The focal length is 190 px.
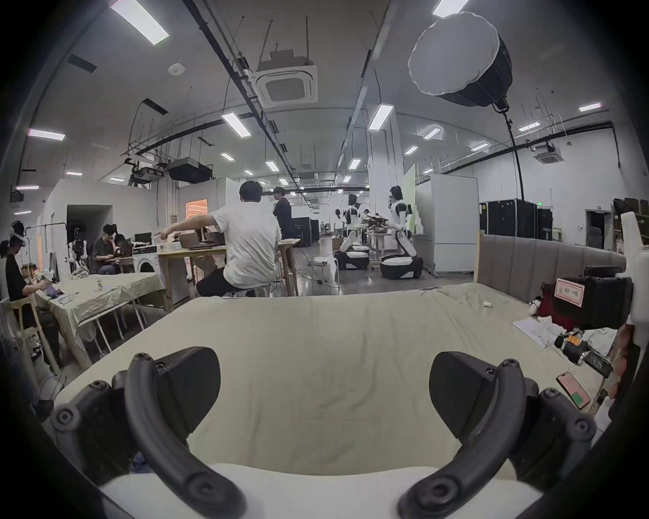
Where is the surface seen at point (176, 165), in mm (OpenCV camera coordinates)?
(-4770, -3056, 4499)

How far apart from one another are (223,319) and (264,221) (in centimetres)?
84.3

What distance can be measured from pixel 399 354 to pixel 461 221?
3.269 meters

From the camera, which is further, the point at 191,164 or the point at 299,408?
the point at 191,164

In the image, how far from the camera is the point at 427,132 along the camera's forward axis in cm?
560.3

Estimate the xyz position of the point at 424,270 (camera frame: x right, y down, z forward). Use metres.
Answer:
(1.906, 0.205, 3.369)

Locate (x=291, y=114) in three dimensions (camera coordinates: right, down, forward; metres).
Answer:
(-1.138, -5.022, 5.317)

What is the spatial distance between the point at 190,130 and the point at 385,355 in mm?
5814

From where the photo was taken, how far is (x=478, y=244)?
1.095 meters

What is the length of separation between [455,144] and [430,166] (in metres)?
1.555

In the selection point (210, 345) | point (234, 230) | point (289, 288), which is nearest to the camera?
point (210, 345)

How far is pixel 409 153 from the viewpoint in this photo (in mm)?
6561

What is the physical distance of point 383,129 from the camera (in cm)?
522.6

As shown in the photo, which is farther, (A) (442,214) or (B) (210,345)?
(A) (442,214)

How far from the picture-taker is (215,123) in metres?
3.414

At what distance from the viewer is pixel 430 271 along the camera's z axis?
10.315 feet

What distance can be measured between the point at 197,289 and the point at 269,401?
1.308 meters

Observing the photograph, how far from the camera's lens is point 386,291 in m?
2.560

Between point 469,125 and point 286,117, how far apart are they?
6.848 meters

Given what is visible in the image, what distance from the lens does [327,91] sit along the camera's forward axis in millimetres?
4081

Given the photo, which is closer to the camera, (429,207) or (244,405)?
(244,405)

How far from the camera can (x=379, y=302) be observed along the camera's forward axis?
977 mm

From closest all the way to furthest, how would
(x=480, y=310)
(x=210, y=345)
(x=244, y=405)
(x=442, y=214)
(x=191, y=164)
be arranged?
(x=244, y=405) < (x=210, y=345) < (x=480, y=310) < (x=442, y=214) < (x=191, y=164)
